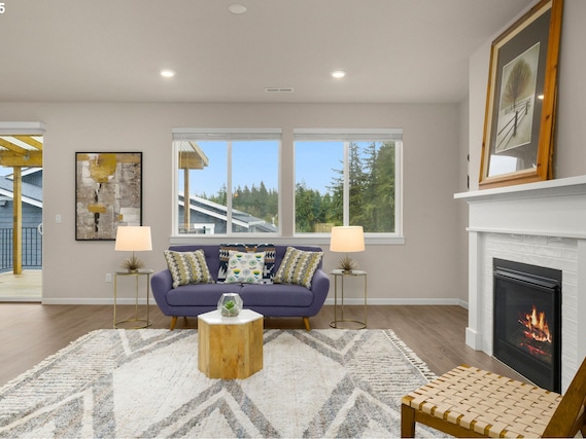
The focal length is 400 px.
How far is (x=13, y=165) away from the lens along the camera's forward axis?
5.72 m

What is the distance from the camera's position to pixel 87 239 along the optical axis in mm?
5339

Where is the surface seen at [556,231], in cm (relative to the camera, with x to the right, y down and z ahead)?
(164, 8, 249)

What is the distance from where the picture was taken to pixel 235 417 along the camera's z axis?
2238 mm

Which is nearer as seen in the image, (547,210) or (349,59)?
(547,210)

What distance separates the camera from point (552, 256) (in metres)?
2.61

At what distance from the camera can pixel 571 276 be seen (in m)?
2.41

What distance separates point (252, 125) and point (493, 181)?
10.6 ft

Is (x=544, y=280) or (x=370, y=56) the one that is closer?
(x=544, y=280)

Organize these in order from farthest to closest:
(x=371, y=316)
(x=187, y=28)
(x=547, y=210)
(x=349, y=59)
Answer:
1. (x=371, y=316)
2. (x=349, y=59)
3. (x=187, y=28)
4. (x=547, y=210)

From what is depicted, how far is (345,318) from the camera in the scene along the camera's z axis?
464cm

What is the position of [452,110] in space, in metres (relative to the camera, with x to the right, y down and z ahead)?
(2.16, -1.48, 5.40)

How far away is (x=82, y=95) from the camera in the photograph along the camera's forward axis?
503cm

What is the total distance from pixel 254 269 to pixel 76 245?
8.85 feet

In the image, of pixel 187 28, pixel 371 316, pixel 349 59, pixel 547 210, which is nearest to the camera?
pixel 547 210

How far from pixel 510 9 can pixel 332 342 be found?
3.05 m

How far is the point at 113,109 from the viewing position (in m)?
5.36

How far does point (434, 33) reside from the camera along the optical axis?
3.37 meters

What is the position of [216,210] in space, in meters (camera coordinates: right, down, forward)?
(-1.06, -0.13, 5.52)

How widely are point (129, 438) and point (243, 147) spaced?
4078 millimetres

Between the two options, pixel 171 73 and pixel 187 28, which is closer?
pixel 187 28

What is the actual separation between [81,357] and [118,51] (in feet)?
9.01

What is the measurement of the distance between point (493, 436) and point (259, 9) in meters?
2.97
